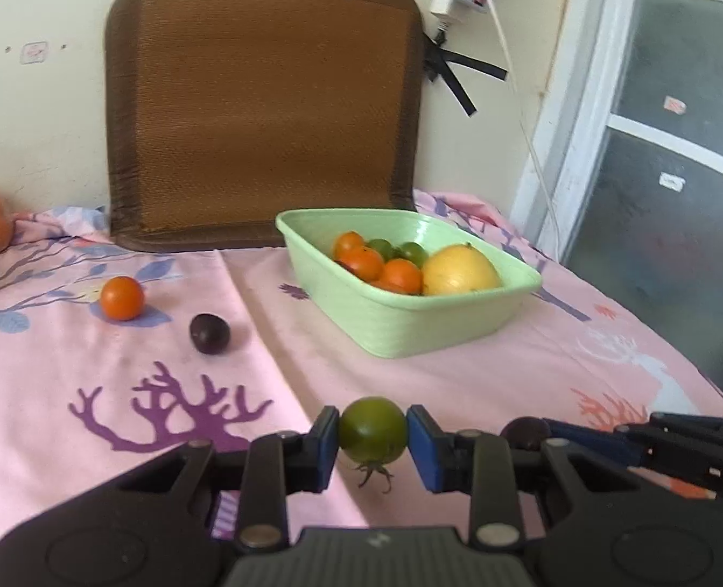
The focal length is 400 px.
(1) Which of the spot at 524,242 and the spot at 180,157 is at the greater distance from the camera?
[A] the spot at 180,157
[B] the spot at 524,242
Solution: [B]
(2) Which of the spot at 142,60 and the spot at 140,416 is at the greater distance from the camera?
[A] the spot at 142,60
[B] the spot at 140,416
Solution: [A]
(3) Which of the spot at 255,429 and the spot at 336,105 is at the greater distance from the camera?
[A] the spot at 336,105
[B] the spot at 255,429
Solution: [A]
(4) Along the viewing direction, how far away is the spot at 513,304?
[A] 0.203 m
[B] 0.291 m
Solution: [B]
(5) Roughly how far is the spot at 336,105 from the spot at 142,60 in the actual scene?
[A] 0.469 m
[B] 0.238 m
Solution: [B]
